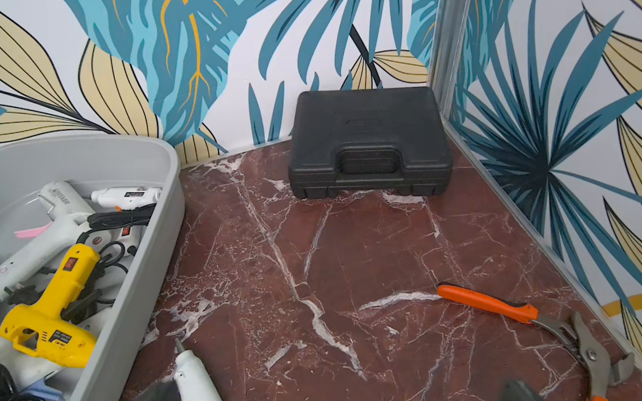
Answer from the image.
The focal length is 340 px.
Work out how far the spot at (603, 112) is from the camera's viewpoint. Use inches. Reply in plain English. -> The estimated depth of the spot at (603, 112) from the camera is 14.1 inches.
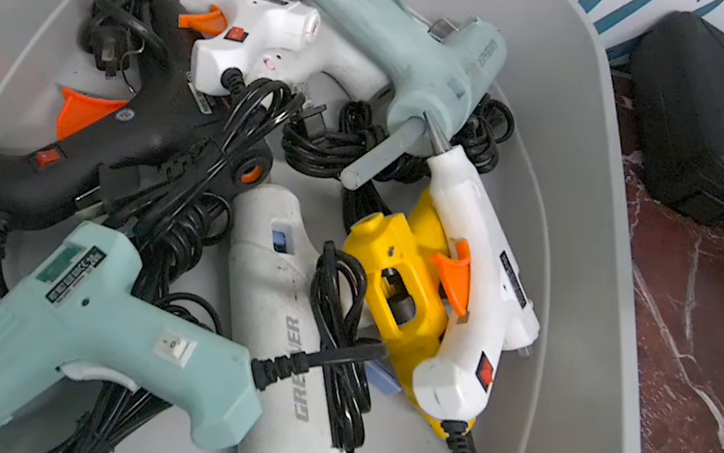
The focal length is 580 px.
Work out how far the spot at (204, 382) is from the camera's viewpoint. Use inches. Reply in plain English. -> The estimated depth of the spot at (204, 382) from the camera is 7.7 inches.
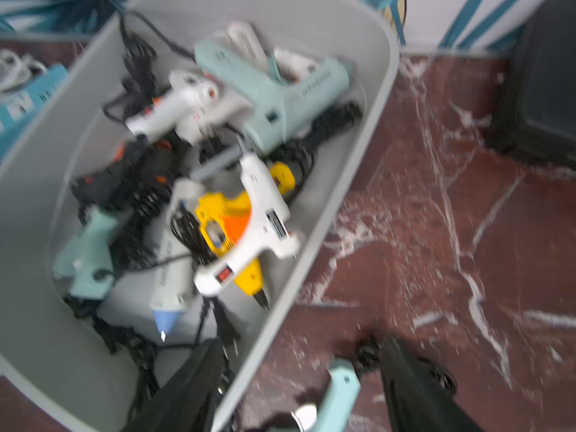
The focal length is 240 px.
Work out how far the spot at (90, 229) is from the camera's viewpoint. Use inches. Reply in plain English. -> The estimated depth of the spot at (90, 229) from the camera is 11.0 inches.
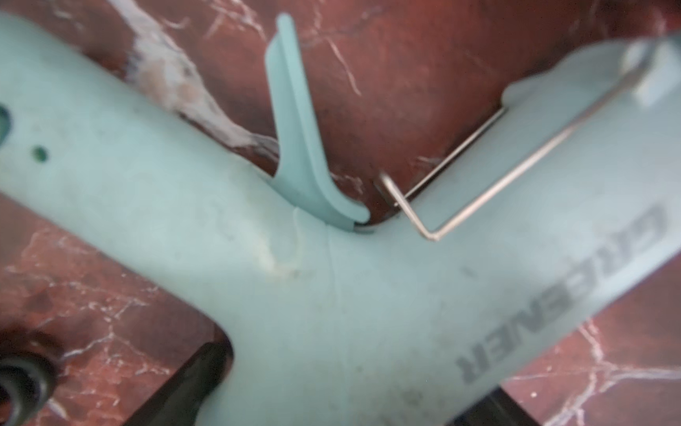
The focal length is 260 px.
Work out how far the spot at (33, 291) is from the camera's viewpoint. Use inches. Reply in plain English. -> The estimated depth of the spot at (33, 291) from the camera is 3.4 inches.
